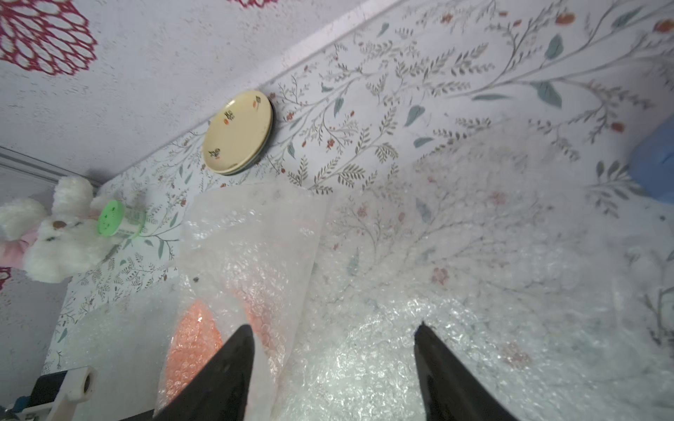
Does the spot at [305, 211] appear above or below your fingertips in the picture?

above

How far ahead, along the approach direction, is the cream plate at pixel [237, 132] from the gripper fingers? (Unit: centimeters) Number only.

37.5

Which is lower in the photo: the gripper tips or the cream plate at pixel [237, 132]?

the gripper tips

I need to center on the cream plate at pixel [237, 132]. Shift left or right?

left

